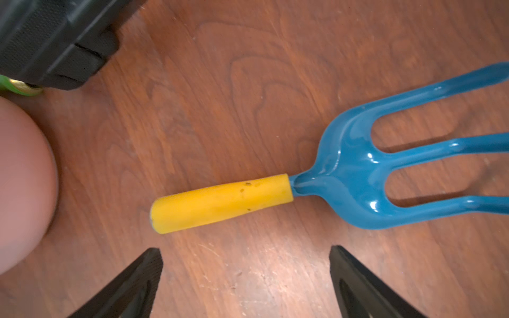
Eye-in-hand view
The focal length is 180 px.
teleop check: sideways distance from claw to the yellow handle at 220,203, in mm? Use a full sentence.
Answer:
The horizontal offset in the image from the tool tip to the yellow handle at 220,203 is 19 millimetres to the left.
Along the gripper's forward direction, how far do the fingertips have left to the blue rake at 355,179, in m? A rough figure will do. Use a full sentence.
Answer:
For the fingertips to be even with the blue rake at 355,179, the arm must advance 0.03 metres.
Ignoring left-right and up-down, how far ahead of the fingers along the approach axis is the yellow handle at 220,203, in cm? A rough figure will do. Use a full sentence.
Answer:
Along where the gripper points, the separation between its tips and the yellow handle at 220,203 is 3 centimetres.
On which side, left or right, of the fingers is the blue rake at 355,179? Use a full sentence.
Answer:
To reach the blue rake at 355,179, the hand has to go right.
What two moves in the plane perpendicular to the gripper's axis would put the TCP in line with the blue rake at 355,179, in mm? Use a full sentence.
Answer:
Move the gripper 67 millimetres to the right and 26 millimetres up.
